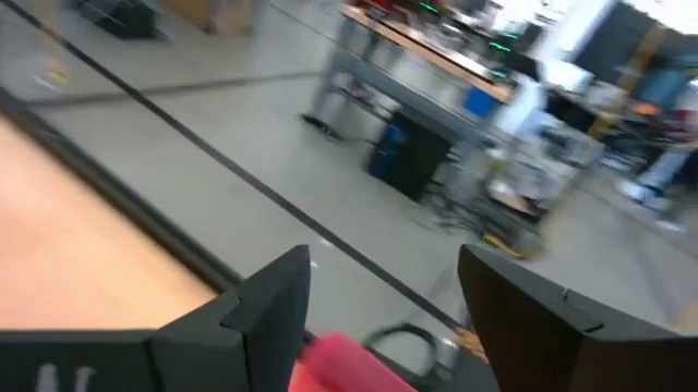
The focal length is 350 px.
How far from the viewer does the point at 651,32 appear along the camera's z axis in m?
1.93

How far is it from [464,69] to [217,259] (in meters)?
2.19

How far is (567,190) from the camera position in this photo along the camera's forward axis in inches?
99.58

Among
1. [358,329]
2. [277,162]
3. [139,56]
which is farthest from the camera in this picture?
[139,56]

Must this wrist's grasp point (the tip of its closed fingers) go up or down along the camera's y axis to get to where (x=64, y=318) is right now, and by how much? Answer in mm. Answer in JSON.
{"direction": "down", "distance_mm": 73}

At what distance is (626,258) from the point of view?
3.08 m

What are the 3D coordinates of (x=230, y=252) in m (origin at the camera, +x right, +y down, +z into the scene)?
(-0.491, 0.223, 1.437)

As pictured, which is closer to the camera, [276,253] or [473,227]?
[276,253]

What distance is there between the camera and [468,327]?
1657mm

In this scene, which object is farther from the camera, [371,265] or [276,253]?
[371,265]

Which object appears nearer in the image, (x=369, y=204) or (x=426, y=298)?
(x=426, y=298)

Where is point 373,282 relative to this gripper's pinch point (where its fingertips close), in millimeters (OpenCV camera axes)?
(96, 378, 1530)

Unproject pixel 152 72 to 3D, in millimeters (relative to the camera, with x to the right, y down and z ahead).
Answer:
(-1306, -825, 2295)

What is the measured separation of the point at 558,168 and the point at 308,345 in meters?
3.36

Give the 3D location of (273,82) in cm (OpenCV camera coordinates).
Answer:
(-65.8, -98.1, 298.0)

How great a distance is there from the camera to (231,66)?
2.85 meters

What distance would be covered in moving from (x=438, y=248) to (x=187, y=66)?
2.18 metres

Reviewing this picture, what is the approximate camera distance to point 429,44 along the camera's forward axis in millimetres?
2314

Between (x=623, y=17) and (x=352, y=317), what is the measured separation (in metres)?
2.26

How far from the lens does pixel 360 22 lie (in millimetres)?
2268

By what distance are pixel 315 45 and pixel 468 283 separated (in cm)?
469.8

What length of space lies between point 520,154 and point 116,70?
10.026 ft

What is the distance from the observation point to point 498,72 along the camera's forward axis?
243.1 cm

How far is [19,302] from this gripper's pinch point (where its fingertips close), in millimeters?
303

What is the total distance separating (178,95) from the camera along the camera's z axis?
2.21 metres

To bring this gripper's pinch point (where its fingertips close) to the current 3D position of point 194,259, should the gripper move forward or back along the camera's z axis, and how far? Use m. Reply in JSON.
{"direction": "forward", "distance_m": 0.223}

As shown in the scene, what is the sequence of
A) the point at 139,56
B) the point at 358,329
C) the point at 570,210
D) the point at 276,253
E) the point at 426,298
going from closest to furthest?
the point at 358,329 → the point at 276,253 → the point at 426,298 → the point at 139,56 → the point at 570,210
